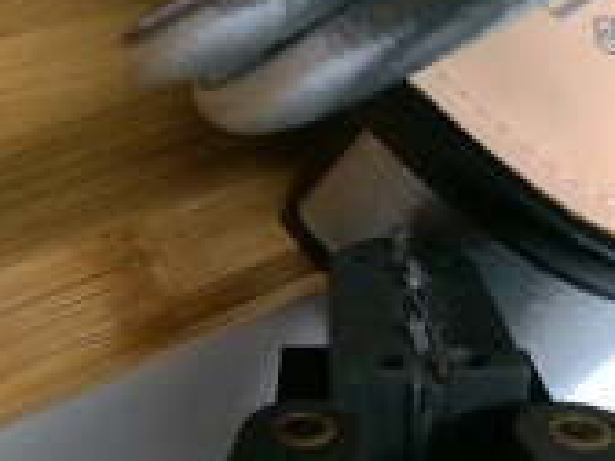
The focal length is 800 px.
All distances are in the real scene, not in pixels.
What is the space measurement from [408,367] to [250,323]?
60 mm

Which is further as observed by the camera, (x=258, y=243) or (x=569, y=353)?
(x=258, y=243)

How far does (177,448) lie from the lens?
12.4 centimetres

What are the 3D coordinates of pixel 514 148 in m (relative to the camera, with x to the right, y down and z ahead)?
(0.022, -0.009, 0.084)

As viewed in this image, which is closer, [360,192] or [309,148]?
[360,192]

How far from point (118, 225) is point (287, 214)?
0.028 m

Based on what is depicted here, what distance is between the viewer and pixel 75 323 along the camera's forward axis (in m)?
0.119

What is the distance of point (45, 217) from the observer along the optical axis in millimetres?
131

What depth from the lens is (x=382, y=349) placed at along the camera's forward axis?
0.262 feet

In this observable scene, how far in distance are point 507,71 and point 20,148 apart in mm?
85

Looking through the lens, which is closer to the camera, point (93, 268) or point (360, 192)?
point (360, 192)

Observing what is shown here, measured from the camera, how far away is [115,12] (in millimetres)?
153

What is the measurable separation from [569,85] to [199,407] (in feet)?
0.246

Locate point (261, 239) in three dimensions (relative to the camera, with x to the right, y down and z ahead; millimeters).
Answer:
(-7, 2, 131)

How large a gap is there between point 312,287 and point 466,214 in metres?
0.052

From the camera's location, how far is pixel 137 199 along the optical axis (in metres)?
0.135

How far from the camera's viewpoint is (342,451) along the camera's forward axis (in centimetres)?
6.7

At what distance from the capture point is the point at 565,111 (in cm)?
8.7

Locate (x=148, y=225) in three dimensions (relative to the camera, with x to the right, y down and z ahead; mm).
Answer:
(-25, -1, 128)

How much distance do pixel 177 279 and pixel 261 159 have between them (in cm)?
2.8

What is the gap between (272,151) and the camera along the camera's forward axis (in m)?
0.141
